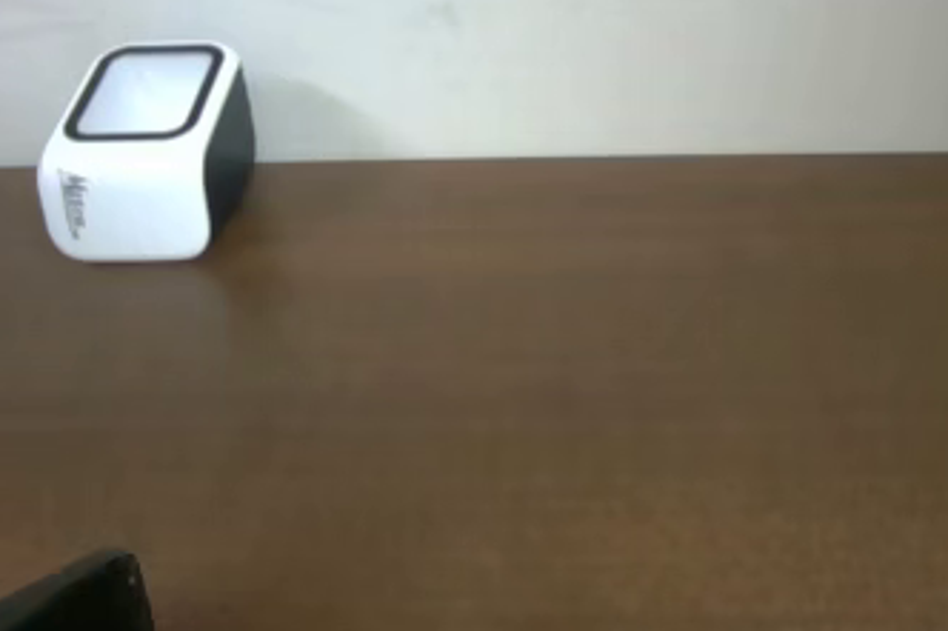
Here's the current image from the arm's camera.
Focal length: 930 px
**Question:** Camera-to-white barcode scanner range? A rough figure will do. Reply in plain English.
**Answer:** 49 centimetres or so.

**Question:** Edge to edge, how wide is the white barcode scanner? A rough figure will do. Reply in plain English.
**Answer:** About 12 centimetres, judging by the image.

